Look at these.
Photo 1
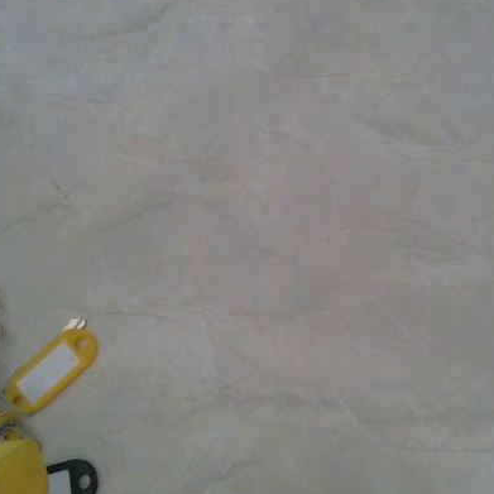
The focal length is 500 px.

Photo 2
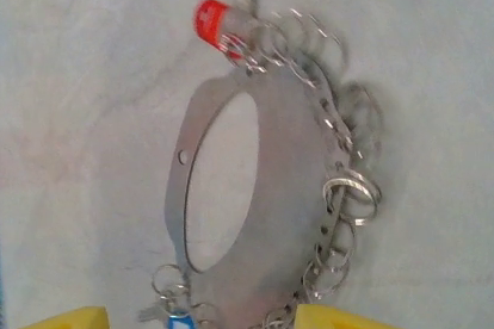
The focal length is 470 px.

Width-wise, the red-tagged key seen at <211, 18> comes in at 2.3 centimeters.
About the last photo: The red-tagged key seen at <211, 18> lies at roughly 25.4 centimeters from the camera.
